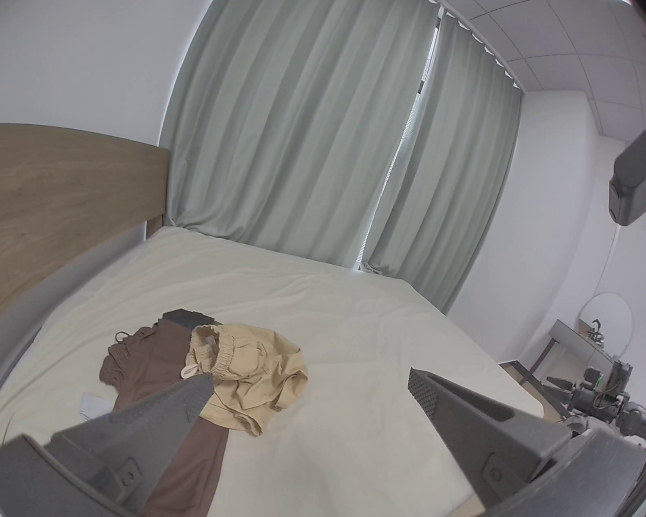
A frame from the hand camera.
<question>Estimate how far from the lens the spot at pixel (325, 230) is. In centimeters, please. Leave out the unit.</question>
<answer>150.2</answer>
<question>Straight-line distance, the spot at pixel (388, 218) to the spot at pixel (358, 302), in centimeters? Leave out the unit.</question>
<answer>82.5</answer>
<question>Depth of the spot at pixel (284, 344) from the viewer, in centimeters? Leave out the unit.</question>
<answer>50.6</answer>
